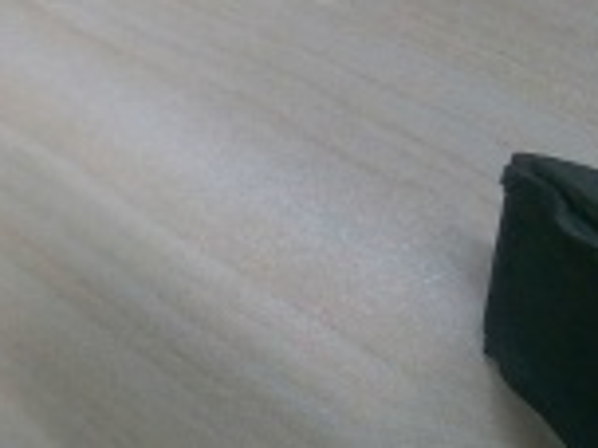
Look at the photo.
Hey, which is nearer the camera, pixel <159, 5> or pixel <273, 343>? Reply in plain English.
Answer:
Between pixel <159, 5> and pixel <273, 343>, the one that comes first in depth is pixel <273, 343>.
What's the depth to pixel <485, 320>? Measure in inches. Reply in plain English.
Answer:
The estimated depth of pixel <485, 320> from the camera is 4.5 inches.
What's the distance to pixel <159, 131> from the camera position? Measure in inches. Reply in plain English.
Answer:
The photo places pixel <159, 131> at a depth of 5.1 inches.
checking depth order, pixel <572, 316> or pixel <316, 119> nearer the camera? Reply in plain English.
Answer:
Checking pixel <572, 316> against pixel <316, 119>, the one with less depth is pixel <572, 316>.
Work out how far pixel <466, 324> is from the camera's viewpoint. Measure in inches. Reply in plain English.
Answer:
The distance from the camera to pixel <466, 324> is 4.6 inches.
